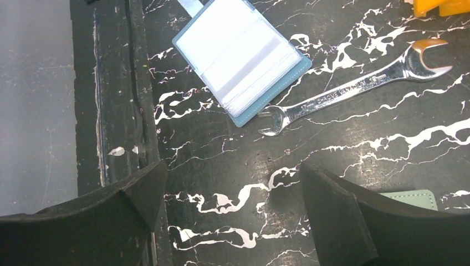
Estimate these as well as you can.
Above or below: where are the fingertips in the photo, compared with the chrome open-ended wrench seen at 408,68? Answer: below
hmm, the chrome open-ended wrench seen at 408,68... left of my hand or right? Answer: right
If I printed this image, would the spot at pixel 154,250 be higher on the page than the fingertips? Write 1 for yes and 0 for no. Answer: 0
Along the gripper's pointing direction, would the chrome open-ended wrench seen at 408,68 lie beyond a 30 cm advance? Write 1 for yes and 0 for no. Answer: 0
